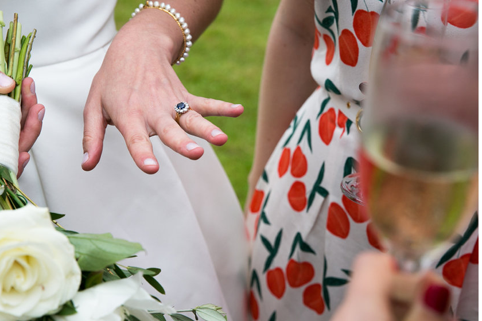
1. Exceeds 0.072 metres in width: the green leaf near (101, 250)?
No.
